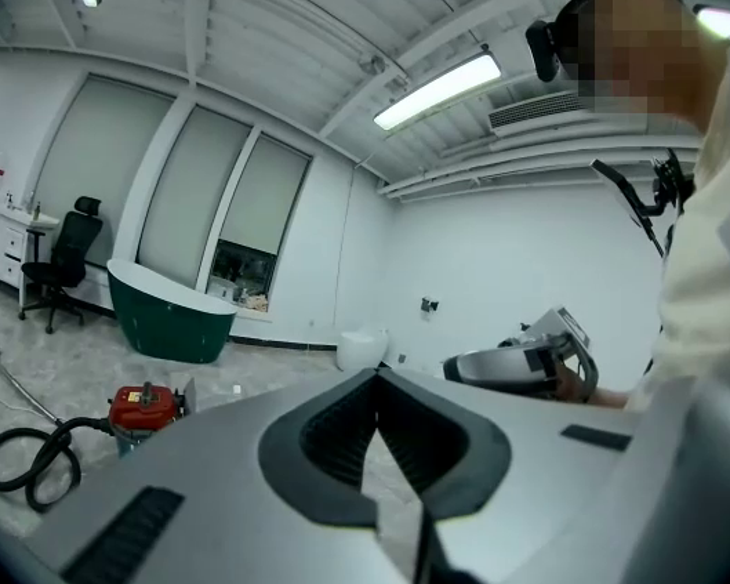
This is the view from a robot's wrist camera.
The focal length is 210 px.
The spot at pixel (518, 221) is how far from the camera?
~1.75 meters
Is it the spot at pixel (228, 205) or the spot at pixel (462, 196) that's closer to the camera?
The spot at pixel (228, 205)
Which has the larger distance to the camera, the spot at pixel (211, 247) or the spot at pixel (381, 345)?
The spot at pixel (381, 345)
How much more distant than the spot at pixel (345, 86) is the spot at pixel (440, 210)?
~1.05 meters
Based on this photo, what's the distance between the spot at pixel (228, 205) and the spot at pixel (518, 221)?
~3.11 meters
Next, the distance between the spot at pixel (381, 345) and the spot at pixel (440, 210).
~1.92 meters
